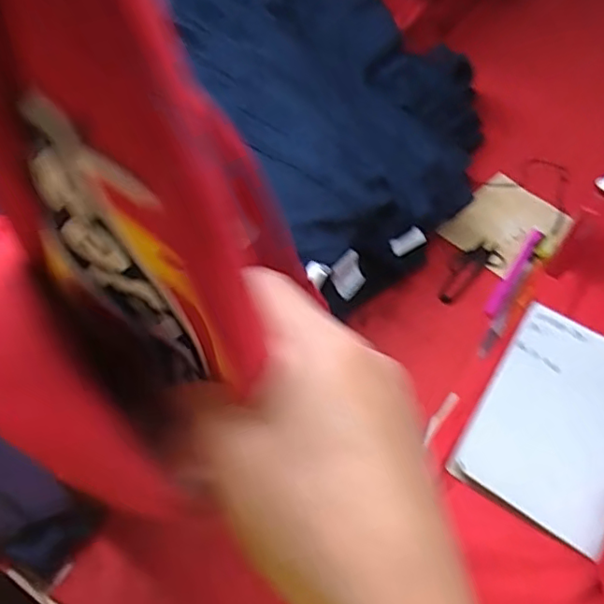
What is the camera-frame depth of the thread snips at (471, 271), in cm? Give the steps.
Edge pixels: (438, 298), (493, 246)
Actual span across the view: about 7.9 cm
Span in pixels = sqrt((493 - 438)^2 + (298 - 246)^2) = 76 px
Focal length: about 590 px
Depth = focal length * actual span / span in pixels = 590 * 7.9 / 76 = 61.3 cm
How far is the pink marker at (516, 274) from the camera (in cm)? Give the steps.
Edge pixels: (540, 231), (488, 317)
Actual span across the view: about 10.3 cm
Span in pixels = sqrt((540 - 488)^2 + (317 - 231)^2) = 100 px
Depth = focal length * actual span / span in pixels = 590 * 10.3 / 100 = 60.8 cm
